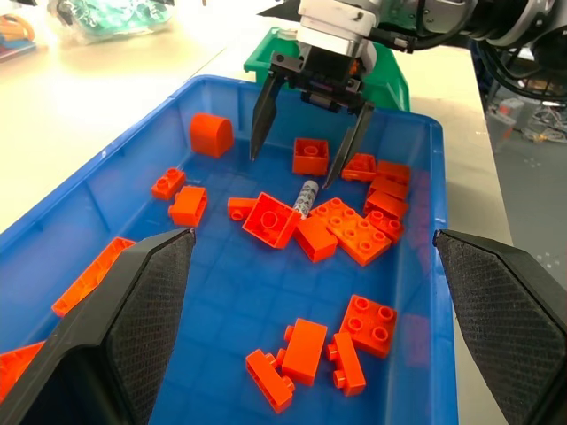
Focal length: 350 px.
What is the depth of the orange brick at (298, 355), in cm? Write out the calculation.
Physical size ≈ 3.2 cm
Endpoints: (293, 378), (307, 321)
Size in pixels = sqrt((307 - 293)^2 + (378 - 321)^2) = 59 px
Distance from the camera = focal length * physical size / size in pixels = 350 * 3.2 / 59 = 19.0 cm
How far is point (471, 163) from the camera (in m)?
0.37
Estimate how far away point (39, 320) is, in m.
0.20
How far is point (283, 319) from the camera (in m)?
0.22
